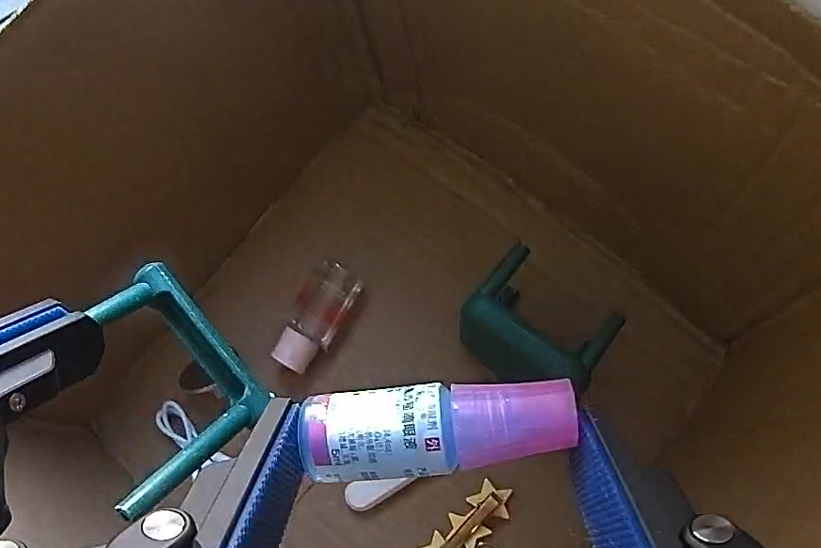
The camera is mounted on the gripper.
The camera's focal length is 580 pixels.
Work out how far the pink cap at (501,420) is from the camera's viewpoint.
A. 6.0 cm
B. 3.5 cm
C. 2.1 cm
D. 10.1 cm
D.
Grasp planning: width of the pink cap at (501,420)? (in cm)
1.4 cm
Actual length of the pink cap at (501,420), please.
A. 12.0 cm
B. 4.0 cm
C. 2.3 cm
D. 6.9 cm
C.
